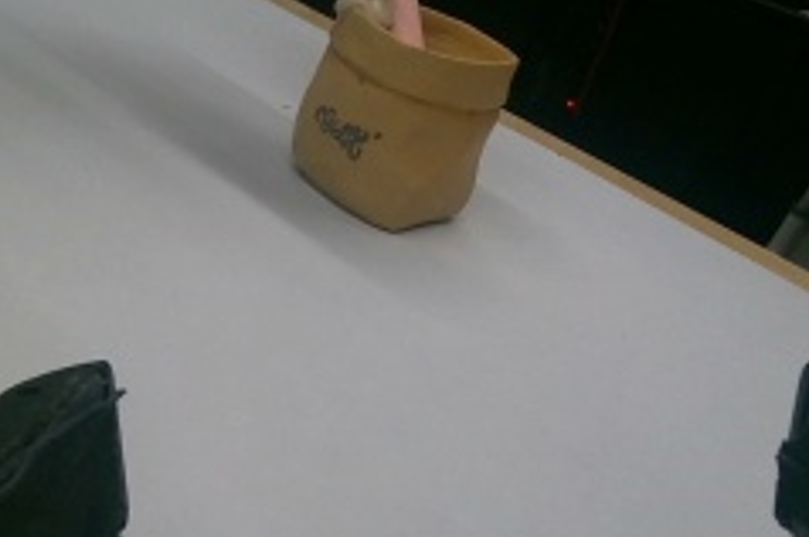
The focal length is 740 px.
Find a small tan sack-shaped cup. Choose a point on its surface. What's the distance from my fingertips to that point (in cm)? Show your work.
Where the fingertips would meet: at (447, 386), depth ≈ 11.2 cm
Small tan sack-shaped cup: at (402, 103), depth ≈ 28.6 cm
Ahead = object depth − fingertip depth = 28.6 − 11.2 = 17.4 cm
Right of the fingertips ≈ -0.4 cm
Down from the fingertips ≈ -9.9 cm
Straight-line distance = √(ahead² + right² + down²) = √(17.4² + (-0.4)² + (-9.9)²) = 20.0 cm
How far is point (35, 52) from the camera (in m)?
0.372
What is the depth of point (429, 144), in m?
0.297
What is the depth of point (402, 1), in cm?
30.0
